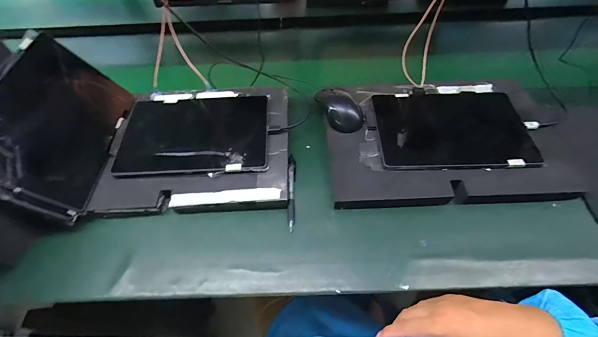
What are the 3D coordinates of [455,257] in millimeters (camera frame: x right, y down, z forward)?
(230, 130, 440)

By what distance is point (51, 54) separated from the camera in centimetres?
47.8

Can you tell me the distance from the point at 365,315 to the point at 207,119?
1.766 feet

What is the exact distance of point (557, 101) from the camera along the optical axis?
0.583 metres

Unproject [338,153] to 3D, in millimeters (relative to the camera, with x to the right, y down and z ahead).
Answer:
(69, -27, 526)

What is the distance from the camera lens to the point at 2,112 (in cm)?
40.7

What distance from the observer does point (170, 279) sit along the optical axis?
42.6cm

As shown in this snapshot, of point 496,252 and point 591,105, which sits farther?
point 591,105

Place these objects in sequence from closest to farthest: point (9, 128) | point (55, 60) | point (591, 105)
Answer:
point (9, 128) → point (55, 60) → point (591, 105)

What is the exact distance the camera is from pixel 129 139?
52.6 centimetres

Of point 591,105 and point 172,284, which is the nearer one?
point 172,284

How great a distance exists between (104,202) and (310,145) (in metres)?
0.348

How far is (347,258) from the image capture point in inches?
16.80

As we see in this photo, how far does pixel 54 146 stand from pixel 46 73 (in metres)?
0.119

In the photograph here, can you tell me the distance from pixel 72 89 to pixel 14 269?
0.935ft

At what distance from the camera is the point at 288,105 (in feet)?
1.913

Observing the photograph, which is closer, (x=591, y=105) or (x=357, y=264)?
(x=357, y=264)

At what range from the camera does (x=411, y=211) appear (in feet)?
1.544

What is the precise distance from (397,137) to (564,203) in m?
0.394

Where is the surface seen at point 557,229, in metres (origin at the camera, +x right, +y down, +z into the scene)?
(0.386, 0.092, 0.448)

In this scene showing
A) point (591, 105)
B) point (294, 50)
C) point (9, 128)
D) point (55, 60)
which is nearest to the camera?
point (9, 128)

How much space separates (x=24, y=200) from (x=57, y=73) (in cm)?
20.6

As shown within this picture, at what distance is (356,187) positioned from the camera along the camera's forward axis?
49.3cm
